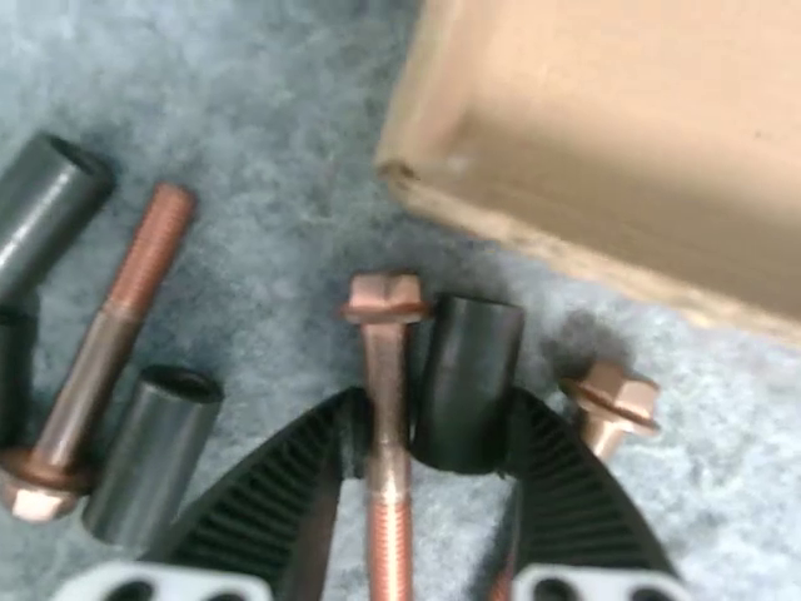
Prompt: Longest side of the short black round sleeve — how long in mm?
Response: 35

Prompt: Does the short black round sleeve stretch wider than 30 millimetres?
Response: No.

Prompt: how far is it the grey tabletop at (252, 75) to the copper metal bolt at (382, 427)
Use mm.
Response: 80

